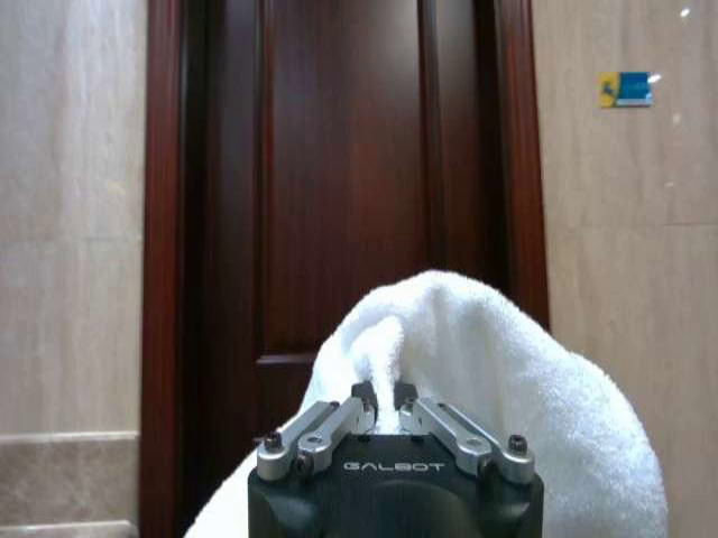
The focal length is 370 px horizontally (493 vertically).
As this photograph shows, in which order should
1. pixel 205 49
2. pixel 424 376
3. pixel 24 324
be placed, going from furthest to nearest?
pixel 205 49 > pixel 24 324 > pixel 424 376

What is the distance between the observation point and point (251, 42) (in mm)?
888

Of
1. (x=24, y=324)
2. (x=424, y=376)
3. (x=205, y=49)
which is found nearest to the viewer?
(x=424, y=376)

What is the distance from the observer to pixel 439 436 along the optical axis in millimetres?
151

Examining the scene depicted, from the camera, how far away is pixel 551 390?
0.608ft

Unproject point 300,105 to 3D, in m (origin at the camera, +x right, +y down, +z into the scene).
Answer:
(-0.147, -0.305, 0.883)

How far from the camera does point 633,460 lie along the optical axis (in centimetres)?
16.2

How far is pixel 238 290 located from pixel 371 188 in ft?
1.179

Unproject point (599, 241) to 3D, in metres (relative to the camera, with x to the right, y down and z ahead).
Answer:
(0.523, -0.054, 0.795)

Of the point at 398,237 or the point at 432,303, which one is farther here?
the point at 398,237

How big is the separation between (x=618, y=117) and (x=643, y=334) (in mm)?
369

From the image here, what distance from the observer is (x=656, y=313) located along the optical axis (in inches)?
31.04

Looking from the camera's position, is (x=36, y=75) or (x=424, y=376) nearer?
(x=424, y=376)

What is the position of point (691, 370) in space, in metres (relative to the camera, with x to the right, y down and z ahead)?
(0.713, 0.156, 0.782)

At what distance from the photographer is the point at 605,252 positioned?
2.605 feet

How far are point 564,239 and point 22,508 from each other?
3.724 feet

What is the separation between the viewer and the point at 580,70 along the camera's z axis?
82.9 centimetres

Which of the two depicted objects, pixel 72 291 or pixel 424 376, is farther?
pixel 72 291

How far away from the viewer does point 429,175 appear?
0.887 meters

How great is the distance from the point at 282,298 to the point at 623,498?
29.59 inches

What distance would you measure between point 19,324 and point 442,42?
103.0 cm

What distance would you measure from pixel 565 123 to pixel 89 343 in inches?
41.96

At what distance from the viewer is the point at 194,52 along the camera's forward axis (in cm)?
80.9
